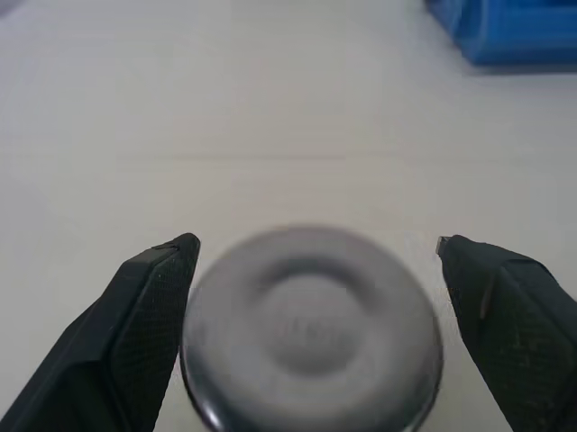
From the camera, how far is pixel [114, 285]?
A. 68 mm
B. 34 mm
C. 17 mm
A.
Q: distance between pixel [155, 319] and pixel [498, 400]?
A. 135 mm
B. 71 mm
B.
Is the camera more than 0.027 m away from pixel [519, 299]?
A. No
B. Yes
B.
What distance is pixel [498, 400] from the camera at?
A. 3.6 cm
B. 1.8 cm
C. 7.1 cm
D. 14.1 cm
C.
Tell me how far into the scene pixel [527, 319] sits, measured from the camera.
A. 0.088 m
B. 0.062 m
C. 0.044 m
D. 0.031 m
B.
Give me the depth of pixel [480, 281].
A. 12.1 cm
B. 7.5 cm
B.
